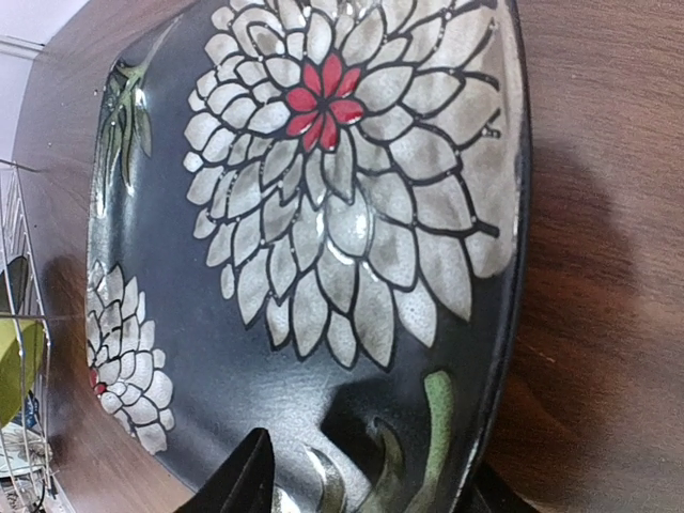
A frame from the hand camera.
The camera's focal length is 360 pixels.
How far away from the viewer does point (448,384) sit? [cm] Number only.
8.0
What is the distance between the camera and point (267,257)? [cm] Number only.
11.0
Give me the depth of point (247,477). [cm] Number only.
6.9
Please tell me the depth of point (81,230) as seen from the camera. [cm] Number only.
21.7
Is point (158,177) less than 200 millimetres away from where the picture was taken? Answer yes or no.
yes
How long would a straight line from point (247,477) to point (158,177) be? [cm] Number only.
12.2
